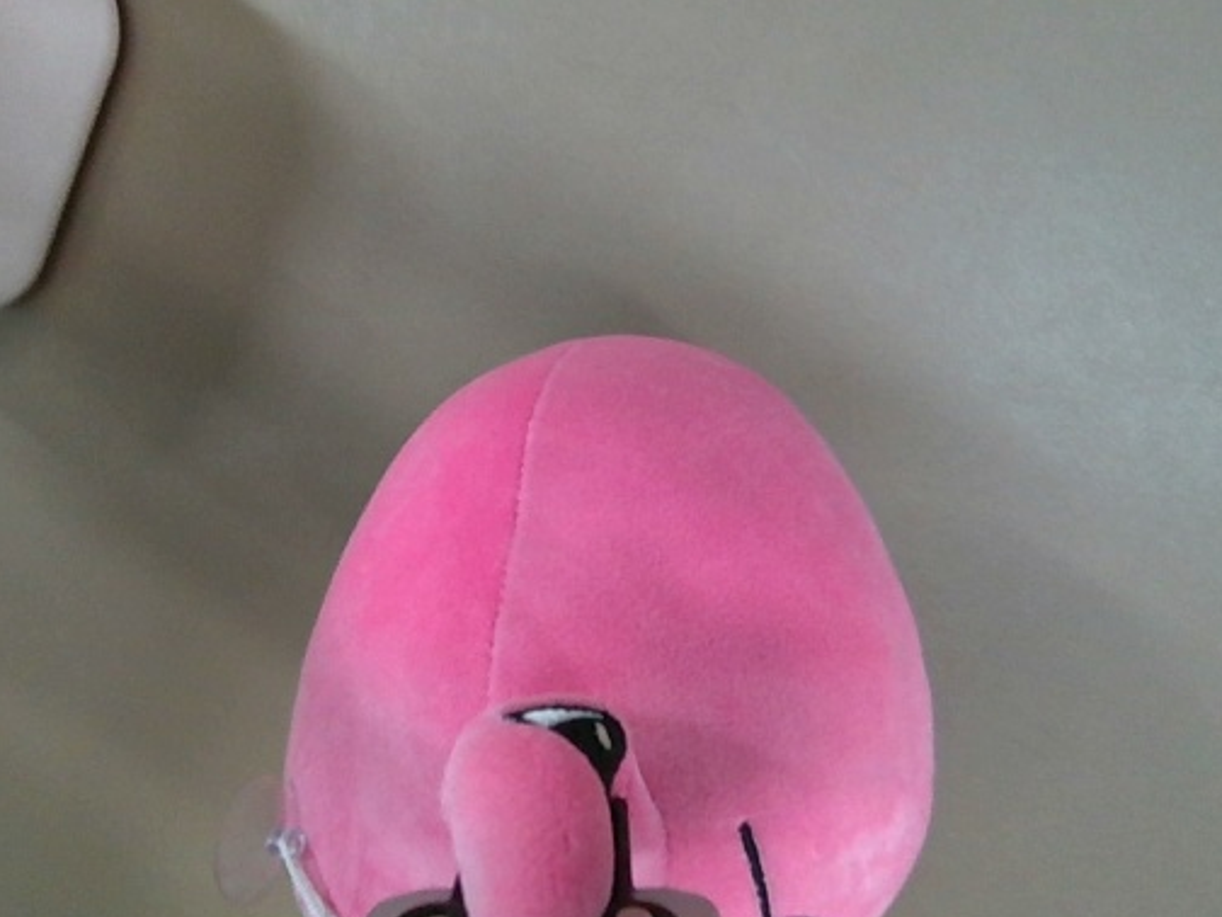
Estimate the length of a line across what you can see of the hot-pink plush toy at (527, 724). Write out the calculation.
Physical span ~ 12.7 cm
Endpoints: (301, 833), (884, 553)
Span in the image = sqrt((884 - 301)**2 + (833 - 553)**2) = 647 px
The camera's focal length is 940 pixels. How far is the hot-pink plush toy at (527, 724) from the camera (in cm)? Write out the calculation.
Depth = focal length * physical span / span in the image = 940 * 12.7 / 647 = 18.5 cm
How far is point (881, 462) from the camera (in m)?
0.379
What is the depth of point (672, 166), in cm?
38.2
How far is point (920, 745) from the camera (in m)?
0.181
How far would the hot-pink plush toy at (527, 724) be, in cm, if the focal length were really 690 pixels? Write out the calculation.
Depth = focal length * physical span / span in the image = 690 * 12.7 / 647 = 13.5 cm
